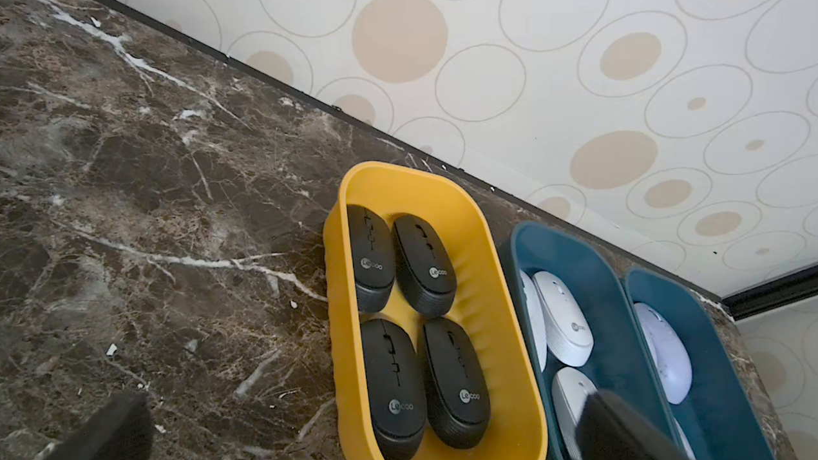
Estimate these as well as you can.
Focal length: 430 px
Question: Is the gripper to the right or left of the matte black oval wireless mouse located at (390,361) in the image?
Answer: left

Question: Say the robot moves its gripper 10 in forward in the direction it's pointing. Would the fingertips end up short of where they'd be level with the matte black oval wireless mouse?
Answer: no

